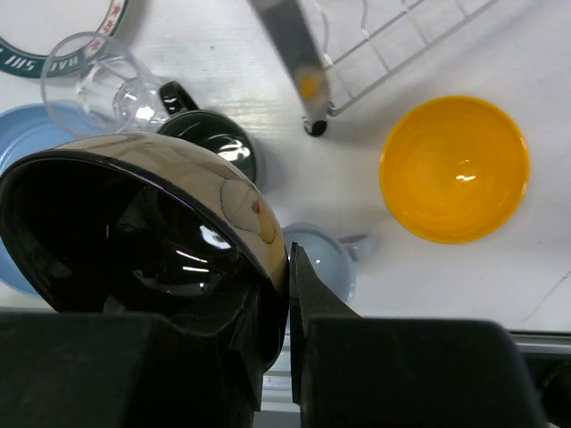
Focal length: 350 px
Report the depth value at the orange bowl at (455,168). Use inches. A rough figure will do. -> About 13 in.
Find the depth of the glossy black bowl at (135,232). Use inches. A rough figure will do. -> About 6 in.
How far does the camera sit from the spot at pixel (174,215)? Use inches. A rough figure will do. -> About 6 in.
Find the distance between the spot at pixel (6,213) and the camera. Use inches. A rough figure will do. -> About 5 in.
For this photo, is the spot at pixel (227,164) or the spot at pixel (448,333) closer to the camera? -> The spot at pixel (448,333).
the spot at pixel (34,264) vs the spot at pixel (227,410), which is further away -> The spot at pixel (34,264).
